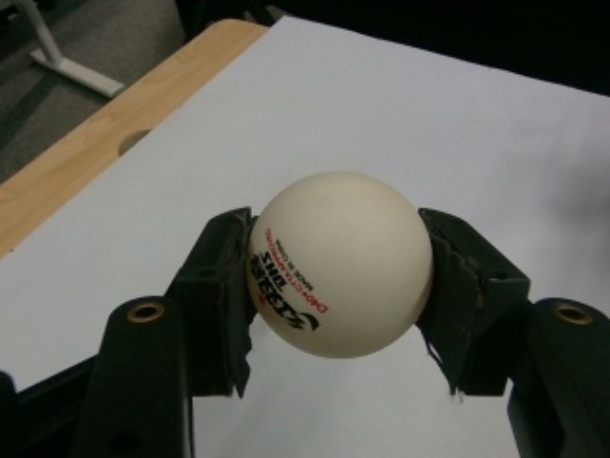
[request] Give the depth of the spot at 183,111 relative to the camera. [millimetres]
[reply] 401 mm.
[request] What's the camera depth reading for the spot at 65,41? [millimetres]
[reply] 1655 mm.
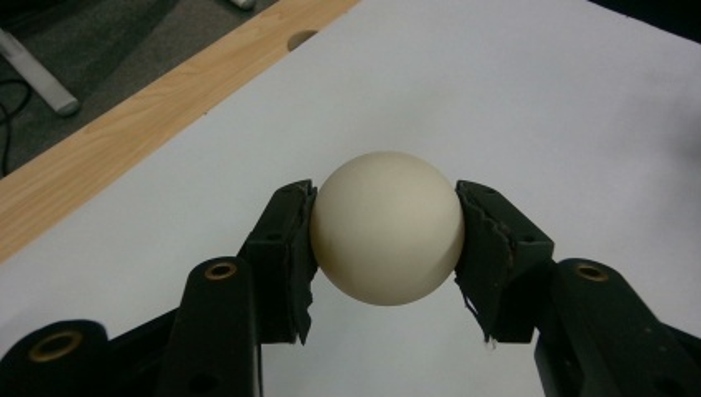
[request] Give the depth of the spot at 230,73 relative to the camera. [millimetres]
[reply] 382 mm.
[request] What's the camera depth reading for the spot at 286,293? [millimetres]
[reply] 77 mm.
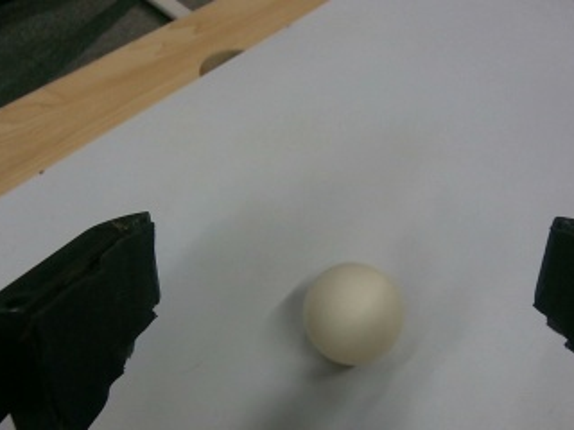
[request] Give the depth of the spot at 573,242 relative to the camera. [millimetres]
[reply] 68 mm.
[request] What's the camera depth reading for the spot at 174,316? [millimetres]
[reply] 175 mm.
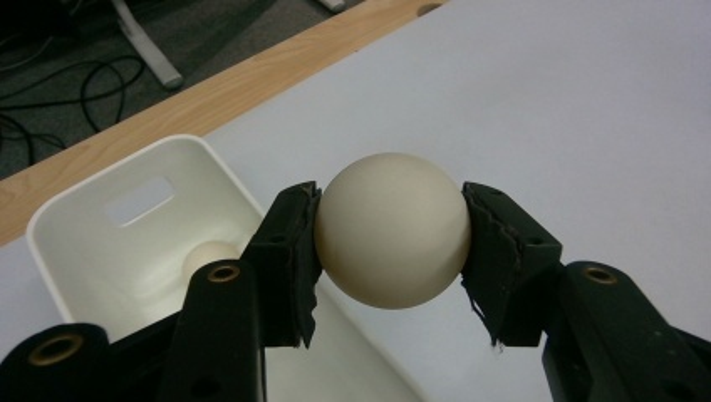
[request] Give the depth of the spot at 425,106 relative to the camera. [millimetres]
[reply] 355 mm.
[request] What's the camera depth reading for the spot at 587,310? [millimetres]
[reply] 60 mm.
